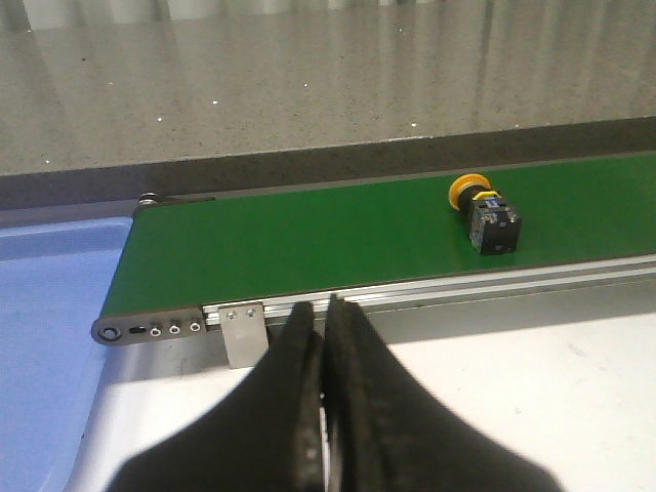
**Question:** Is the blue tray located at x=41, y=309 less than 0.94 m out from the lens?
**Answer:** Yes

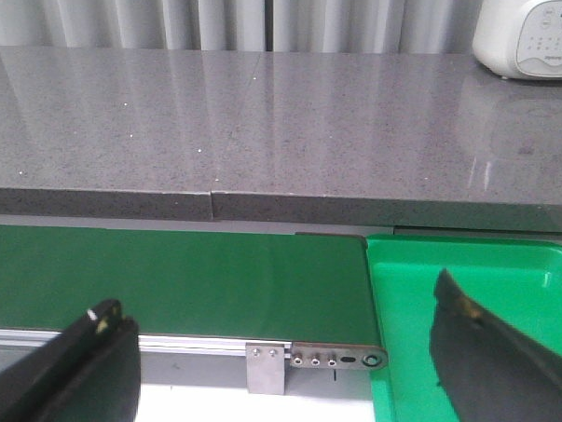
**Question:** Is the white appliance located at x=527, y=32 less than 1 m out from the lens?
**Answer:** Yes

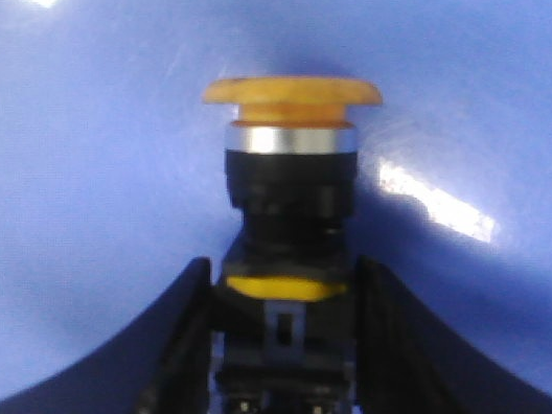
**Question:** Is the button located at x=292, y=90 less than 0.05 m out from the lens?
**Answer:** No

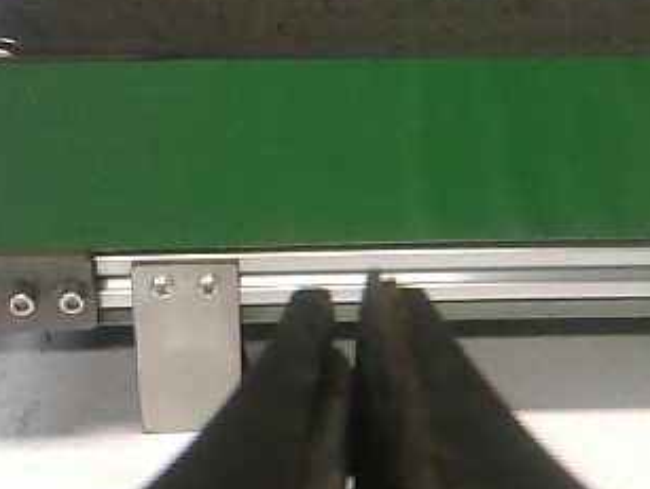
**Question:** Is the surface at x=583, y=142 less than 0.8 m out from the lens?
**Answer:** Yes

